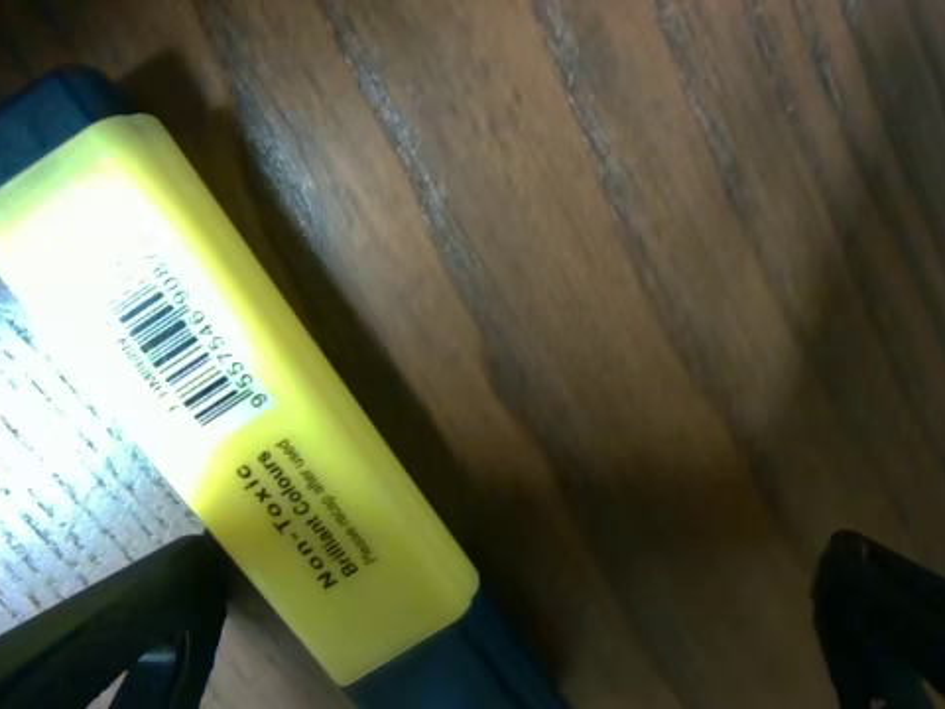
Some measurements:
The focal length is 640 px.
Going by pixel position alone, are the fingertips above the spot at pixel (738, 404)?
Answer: No.
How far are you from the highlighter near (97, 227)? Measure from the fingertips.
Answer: About 7.1 cm from the highlighter near (97, 227).
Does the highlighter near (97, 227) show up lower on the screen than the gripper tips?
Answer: No.
